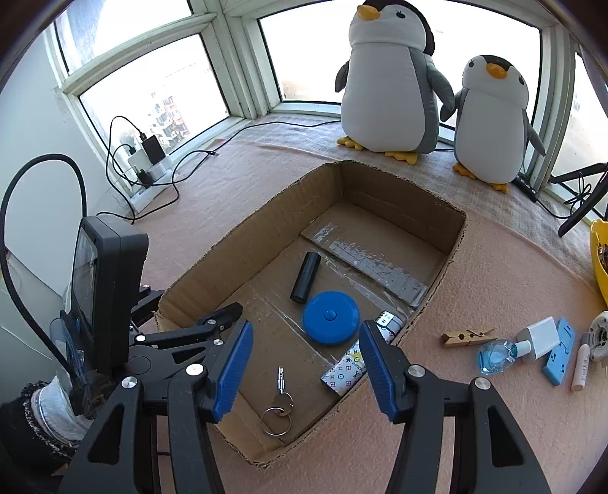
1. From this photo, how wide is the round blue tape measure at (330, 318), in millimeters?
48mm
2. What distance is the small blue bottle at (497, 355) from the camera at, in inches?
5.6in
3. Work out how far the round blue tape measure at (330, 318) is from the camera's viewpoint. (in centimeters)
19.5cm
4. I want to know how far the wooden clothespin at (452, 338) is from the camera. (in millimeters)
167mm
